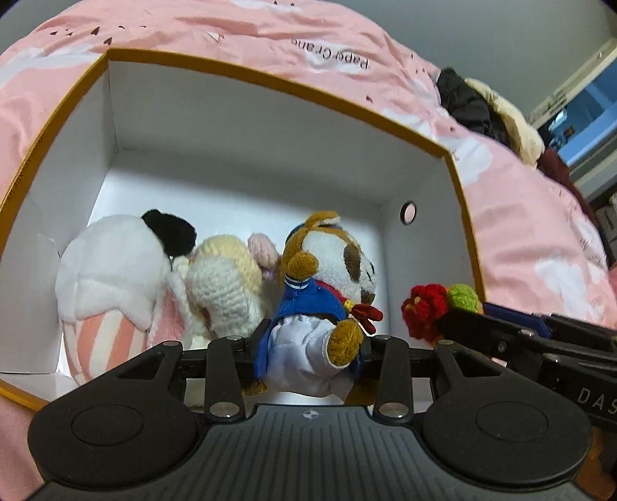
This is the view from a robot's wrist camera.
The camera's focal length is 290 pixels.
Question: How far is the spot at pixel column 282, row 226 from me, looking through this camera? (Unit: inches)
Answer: 10.3in, roughly.

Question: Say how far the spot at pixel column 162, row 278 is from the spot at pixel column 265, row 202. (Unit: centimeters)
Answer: Around 14.0cm.

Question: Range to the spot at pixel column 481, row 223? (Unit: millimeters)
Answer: It's about 282mm away.

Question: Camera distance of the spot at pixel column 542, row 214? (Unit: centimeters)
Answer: Maybe 28.9cm.

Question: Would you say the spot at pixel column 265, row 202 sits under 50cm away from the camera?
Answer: yes

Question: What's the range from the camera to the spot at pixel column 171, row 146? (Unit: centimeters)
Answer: Roughly 22.4cm from the viewpoint.

